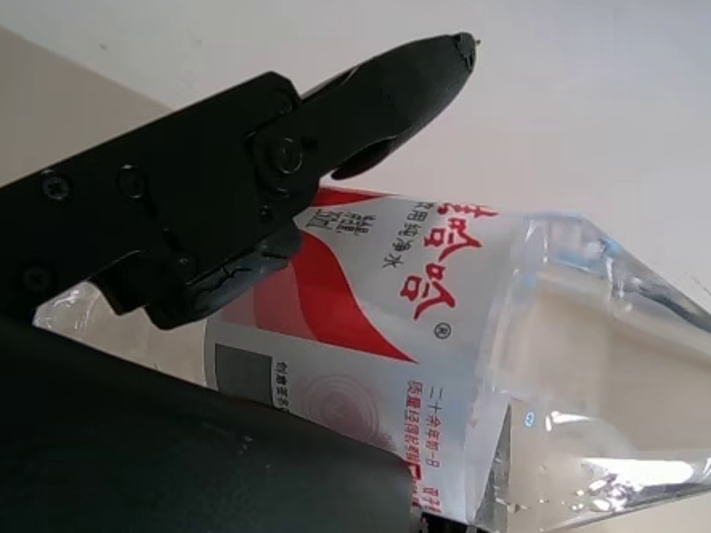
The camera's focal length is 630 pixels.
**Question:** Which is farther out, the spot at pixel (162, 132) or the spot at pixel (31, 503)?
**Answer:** Probably the spot at pixel (162, 132).

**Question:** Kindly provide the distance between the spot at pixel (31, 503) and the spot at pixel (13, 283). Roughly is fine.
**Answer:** Somewhere around 28 millimeters.

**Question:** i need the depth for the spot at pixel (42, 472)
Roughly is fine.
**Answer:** 53 millimeters or so.

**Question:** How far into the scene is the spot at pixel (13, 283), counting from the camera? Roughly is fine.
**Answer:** Around 70 millimeters.

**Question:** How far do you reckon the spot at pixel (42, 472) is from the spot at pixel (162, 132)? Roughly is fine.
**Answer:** Around 44 millimeters, point to point.

